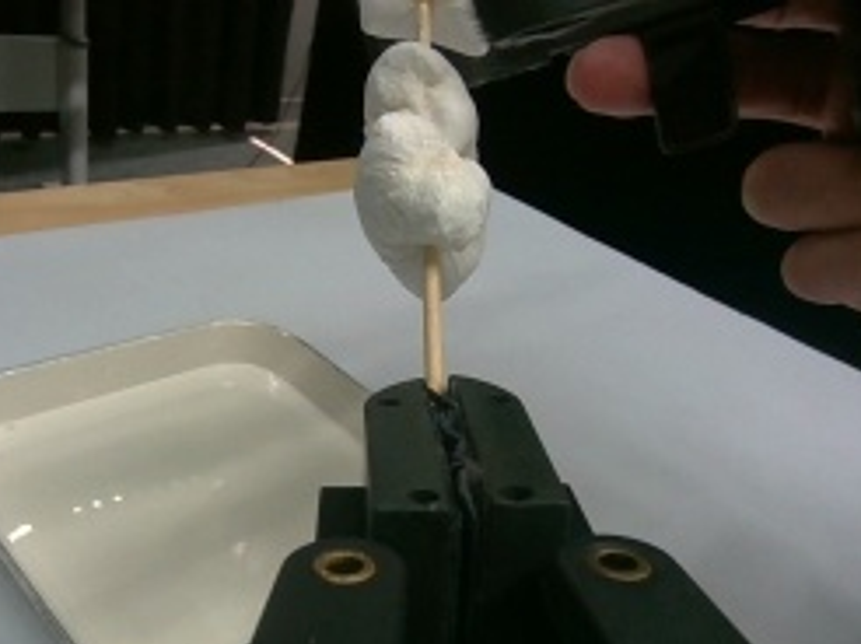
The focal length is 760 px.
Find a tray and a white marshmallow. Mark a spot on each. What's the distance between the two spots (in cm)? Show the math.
Tray: at (138, 456), depth ≈ 27.0 cm
White marshmallow: at (411, 82), depth ≈ 15.0 cm
Difference in the image plane ≈ 12.0 cm
Depth difference = 27.0 − 15.0 = 12.0 cm
Distance = √(difference in the image plane² + depth difference²) = √(12.0² + 12.0²) = 17.0 cm
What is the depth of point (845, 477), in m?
0.371
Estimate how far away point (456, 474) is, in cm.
8.8
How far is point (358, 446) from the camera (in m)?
0.301
